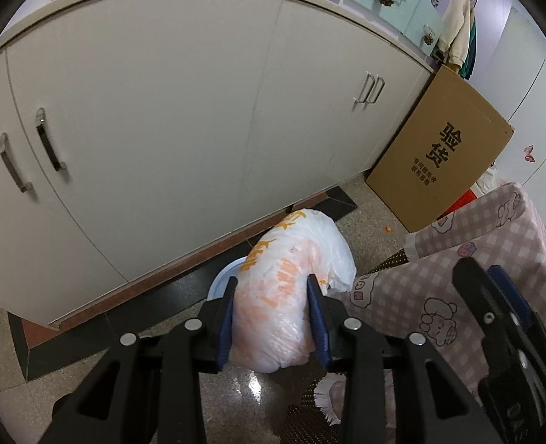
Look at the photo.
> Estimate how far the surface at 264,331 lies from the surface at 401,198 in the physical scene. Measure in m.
1.204 m
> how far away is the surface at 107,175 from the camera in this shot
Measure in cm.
27.4 cm
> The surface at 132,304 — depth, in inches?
22.9 in
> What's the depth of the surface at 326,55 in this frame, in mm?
344 mm
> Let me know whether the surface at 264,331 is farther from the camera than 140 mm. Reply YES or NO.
NO
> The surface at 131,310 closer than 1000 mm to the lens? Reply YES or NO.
YES
